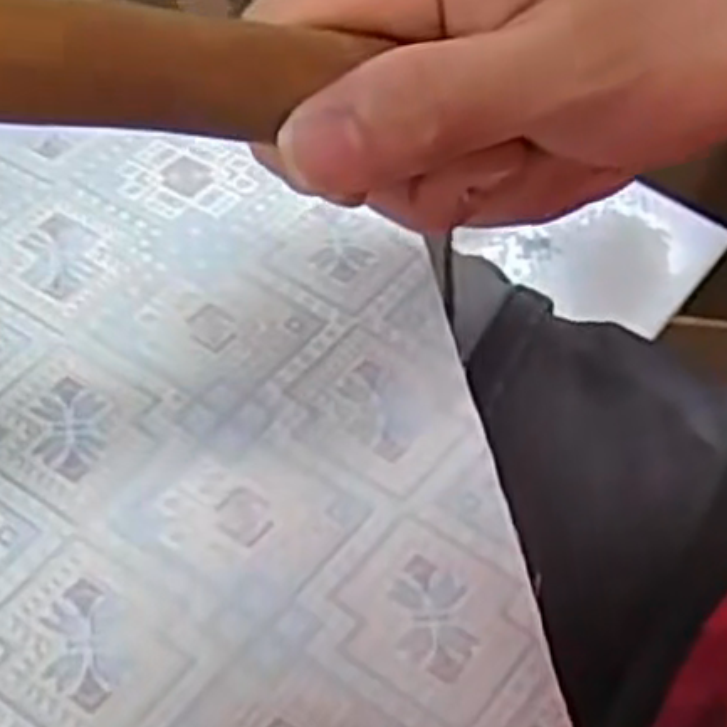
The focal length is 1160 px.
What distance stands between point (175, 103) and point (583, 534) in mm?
358

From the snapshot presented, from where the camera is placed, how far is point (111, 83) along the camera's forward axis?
20.4cm

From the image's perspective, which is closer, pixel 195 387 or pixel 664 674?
pixel 195 387

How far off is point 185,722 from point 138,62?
0.637ft

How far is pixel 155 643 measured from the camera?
0.333 m

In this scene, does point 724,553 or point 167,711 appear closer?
point 167,711

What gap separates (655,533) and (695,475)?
0.031 meters

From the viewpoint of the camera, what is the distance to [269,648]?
339 millimetres

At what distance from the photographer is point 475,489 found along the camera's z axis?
380 mm

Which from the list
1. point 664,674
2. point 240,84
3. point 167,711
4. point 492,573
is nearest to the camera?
point 240,84

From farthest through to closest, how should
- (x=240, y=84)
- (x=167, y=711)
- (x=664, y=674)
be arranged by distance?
(x=664, y=674)
(x=167, y=711)
(x=240, y=84)

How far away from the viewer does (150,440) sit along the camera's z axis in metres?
0.370

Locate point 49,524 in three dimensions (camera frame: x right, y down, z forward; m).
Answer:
(-0.096, 0.049, 0.350)

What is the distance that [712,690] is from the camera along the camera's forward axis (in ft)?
1.494

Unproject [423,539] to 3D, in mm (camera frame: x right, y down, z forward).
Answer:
(18, 54, 368)

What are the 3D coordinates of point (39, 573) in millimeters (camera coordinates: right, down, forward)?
(-96, 63, 341)

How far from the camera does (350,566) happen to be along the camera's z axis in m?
0.358

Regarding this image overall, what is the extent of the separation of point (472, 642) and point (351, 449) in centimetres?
7.1

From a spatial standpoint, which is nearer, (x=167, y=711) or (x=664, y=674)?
(x=167, y=711)

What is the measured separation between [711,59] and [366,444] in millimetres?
178

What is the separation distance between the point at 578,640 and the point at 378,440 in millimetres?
185

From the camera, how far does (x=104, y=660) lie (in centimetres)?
32.9

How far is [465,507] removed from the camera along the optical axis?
37.7cm
